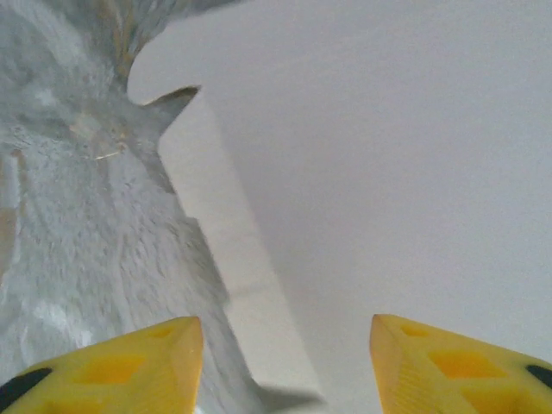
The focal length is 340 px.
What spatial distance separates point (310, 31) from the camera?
0.463ft

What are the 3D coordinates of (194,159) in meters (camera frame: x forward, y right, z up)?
(0.138, -0.035, 0.020)

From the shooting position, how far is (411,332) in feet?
0.26

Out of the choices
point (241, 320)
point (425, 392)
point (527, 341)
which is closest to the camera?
point (425, 392)

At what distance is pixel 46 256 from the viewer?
0.13 metres

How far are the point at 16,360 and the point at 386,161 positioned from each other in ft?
0.57

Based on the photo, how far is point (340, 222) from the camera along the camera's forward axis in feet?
0.51

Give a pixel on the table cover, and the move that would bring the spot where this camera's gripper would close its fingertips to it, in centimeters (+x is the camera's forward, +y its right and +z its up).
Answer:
[69, 224], offset (3.8, -8.4, 2.8)

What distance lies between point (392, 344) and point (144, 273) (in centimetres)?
10.3

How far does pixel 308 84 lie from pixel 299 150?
2.8 centimetres

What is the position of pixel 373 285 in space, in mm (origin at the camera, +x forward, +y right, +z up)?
(161, 44, -37)

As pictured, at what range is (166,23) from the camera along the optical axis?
13.0 cm

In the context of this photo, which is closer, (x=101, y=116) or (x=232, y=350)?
(x=101, y=116)

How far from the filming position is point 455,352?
0.07 m

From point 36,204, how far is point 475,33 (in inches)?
7.99

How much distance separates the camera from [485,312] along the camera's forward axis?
17.6 cm

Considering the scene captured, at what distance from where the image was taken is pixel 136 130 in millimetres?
132

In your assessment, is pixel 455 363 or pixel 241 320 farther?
pixel 241 320
